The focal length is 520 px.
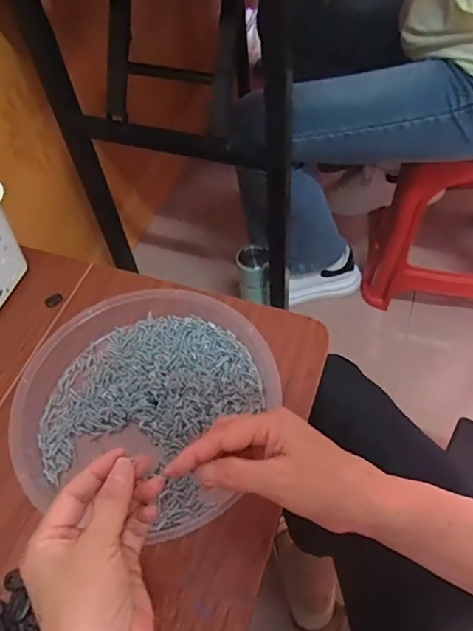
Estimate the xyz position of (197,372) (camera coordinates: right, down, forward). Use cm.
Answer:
(-3.7, 5.4, 49.6)

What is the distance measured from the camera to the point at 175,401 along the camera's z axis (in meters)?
0.48

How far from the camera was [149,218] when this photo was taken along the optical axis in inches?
53.39

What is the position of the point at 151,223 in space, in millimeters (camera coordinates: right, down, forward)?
(-222, -242, 1357)

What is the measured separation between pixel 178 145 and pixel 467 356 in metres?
0.76

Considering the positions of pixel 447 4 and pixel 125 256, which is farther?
pixel 125 256

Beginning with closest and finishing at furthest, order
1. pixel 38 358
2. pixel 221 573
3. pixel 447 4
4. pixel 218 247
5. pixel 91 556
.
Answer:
pixel 91 556
pixel 221 573
pixel 38 358
pixel 447 4
pixel 218 247

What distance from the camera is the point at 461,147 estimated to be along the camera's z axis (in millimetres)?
788

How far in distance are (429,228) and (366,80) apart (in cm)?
61.9

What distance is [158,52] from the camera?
1.06 metres

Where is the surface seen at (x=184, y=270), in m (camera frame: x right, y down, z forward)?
(-0.122, -0.107, 1.229)

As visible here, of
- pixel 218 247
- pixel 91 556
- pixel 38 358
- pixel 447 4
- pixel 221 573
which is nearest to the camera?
pixel 91 556

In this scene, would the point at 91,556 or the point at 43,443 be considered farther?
the point at 43,443

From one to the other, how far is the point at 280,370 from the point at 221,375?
0.188 ft

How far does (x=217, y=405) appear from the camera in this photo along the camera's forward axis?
0.48m

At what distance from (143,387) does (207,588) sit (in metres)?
0.18

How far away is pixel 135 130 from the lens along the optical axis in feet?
2.62

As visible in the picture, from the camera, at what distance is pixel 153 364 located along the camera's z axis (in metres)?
0.50

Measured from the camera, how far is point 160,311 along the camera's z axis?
1.784 feet

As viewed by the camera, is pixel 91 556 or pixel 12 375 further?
pixel 12 375

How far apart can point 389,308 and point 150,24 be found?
78.0 centimetres

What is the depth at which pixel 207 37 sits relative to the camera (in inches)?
38.93

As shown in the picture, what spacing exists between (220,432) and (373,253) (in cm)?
88.9
